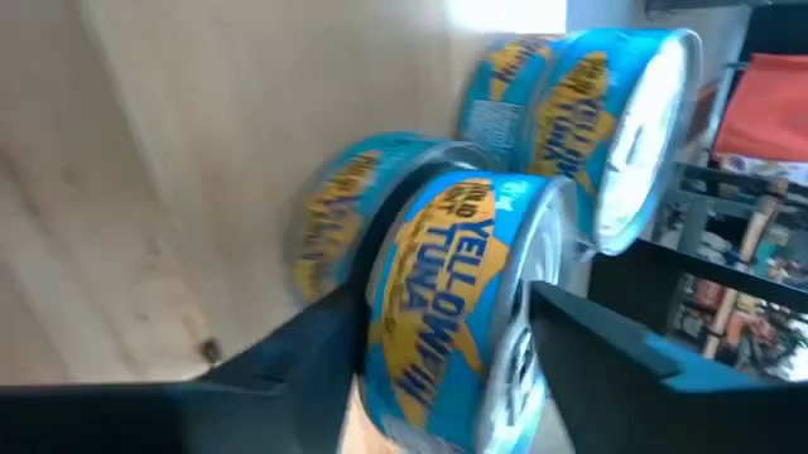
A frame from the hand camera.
Is it an upward or downward move in the gripper's image to point at the like-labelled tins at (594, 114)? Up
Project the fingertip-to-like-labelled tins at (594, 114) vector onto the approach axis: how long is it, in centimetres? 4.8 cm
If you want to line up with the like-labelled tins at (594, 114), is it a left or a right move? Right
What's the straight-line gap from fingertip to the blue yellowfin tuna tin at (461, 303), in centimetres? 2.5 cm
